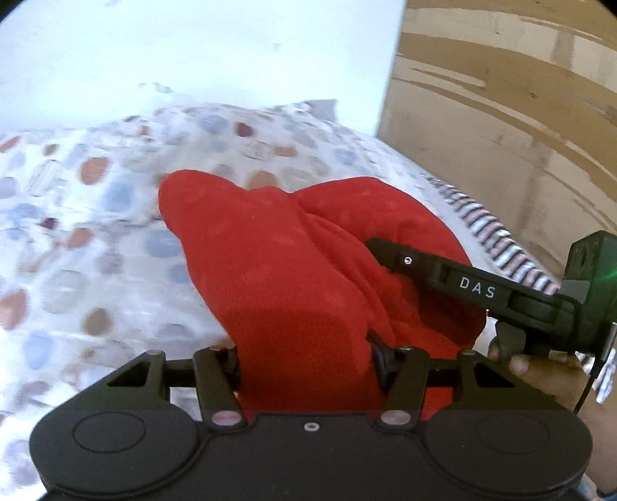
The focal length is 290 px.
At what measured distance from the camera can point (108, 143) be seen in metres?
0.398

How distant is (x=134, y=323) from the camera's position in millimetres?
272

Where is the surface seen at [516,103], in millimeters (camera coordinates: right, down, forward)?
(689, -544, 670)

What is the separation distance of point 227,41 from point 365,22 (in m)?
0.681

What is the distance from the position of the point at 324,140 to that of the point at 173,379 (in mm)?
641

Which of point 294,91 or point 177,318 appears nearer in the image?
point 177,318

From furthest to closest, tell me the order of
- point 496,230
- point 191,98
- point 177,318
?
point 191,98 → point 496,230 → point 177,318

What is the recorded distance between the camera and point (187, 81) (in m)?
1.011

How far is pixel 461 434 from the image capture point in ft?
0.161

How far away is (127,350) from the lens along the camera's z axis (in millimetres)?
245

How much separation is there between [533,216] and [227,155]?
89.5 cm

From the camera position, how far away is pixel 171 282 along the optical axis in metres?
0.320

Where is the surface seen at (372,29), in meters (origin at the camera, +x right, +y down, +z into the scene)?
(0.304, -1.192, 1.068)

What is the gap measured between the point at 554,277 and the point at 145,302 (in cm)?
100.6

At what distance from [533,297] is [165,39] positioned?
1.438 m

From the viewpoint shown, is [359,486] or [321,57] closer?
[359,486]

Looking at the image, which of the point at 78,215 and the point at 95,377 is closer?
the point at 95,377

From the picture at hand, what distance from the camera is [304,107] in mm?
1054

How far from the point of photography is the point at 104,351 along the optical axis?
0.234 m

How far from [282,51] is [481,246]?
1.184m

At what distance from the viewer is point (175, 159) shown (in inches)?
17.45

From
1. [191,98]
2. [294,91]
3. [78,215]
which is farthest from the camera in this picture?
[294,91]

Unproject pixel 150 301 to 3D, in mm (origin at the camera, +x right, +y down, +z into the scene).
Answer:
(-187, 42, 296)
